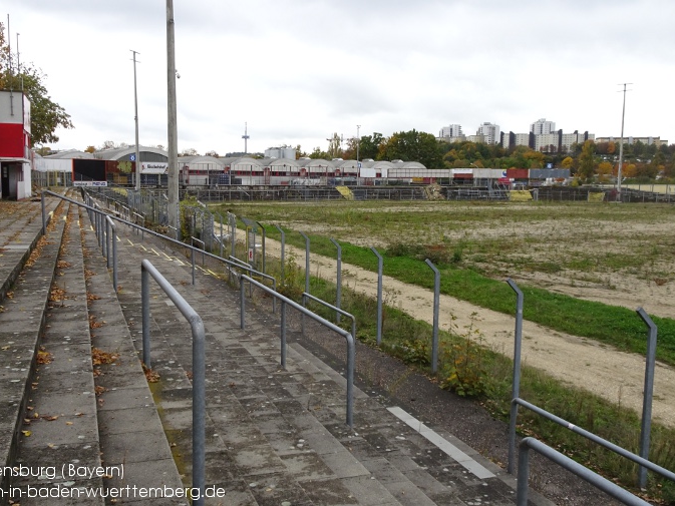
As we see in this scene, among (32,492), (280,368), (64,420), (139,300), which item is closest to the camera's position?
(32,492)

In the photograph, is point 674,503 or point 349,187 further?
point 349,187

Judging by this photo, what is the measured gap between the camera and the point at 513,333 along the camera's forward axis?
1144cm

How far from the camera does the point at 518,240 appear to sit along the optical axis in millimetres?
27842

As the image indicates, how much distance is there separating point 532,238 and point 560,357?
19650 mm

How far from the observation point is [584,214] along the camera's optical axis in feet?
158

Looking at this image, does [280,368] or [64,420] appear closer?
[64,420]

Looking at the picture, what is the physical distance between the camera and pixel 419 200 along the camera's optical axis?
71567 mm

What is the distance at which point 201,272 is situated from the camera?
52.3 ft

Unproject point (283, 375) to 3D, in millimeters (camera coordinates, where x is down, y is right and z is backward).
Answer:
(1387, -616, -7435)

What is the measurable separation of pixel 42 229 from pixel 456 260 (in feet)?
39.1

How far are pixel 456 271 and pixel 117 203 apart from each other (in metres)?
20.9

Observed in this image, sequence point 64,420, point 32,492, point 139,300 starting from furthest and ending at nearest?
point 139,300 → point 64,420 → point 32,492

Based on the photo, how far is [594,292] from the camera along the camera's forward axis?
15698 mm

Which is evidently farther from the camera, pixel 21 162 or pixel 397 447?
pixel 21 162

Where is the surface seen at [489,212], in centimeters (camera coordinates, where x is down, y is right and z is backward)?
(-295, 1117, -4900)

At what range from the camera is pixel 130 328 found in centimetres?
816

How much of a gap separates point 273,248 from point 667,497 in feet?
63.3

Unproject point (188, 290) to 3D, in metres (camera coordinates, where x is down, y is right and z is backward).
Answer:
(0.75, -3.01, -13.09)

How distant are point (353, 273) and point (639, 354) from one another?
9324mm

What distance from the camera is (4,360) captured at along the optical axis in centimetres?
481

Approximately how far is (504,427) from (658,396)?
2.54 meters

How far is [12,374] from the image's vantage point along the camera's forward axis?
14.8 ft
